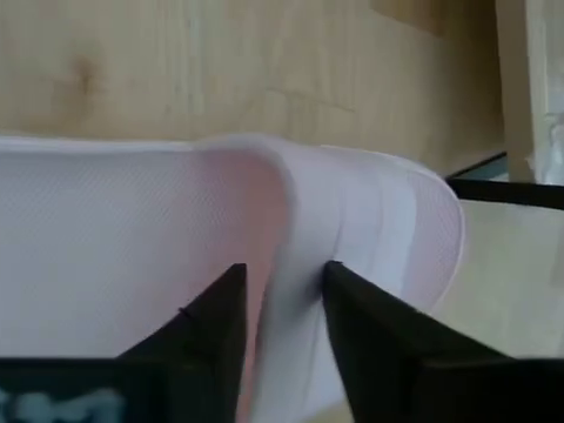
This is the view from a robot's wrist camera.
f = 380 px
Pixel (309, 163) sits 11.2 centimetres from the camera.
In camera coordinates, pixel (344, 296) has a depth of 8.7 centimetres.
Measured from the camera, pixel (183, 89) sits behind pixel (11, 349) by 2.8 centimetres.
